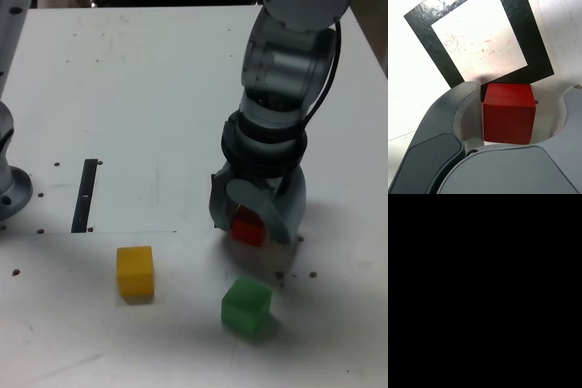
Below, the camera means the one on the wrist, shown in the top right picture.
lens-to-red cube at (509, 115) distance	5 inches.
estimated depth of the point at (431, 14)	5 inches.
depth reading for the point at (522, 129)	5 inches.
